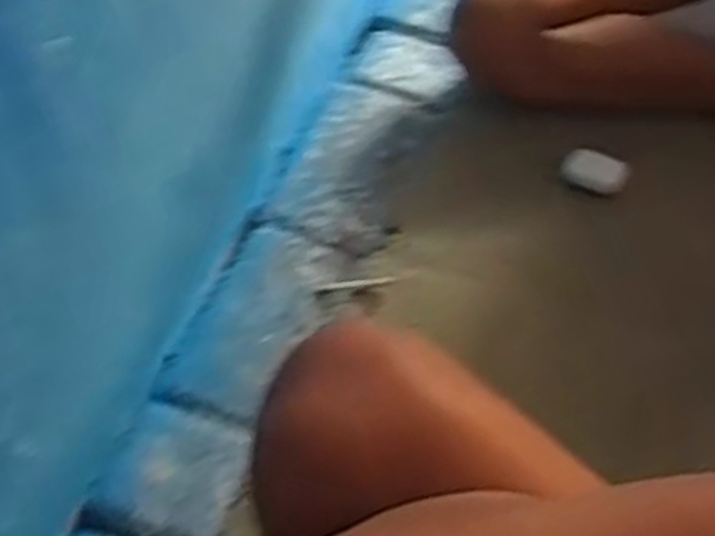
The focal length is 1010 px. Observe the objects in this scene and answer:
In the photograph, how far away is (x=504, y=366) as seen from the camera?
0.971m

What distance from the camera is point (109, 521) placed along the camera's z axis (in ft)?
2.854

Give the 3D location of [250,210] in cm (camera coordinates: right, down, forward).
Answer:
(-11.0, -6.3, 106.3)

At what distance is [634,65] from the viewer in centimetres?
108.5

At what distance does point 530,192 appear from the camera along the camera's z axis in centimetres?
113.7

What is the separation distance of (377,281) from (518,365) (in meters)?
0.158

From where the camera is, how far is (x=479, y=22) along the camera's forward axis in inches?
42.75

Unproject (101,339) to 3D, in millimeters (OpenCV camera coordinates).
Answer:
(-207, 56, 843)

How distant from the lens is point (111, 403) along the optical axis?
34.97 inches

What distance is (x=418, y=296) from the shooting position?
3.216 feet

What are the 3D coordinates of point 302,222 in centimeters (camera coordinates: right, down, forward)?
(-5.5, -4.9, 104.1)

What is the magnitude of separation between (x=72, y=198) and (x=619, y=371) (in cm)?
53.7

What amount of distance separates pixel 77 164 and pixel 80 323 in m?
0.136

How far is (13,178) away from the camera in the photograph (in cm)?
65.3

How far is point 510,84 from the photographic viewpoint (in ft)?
3.620
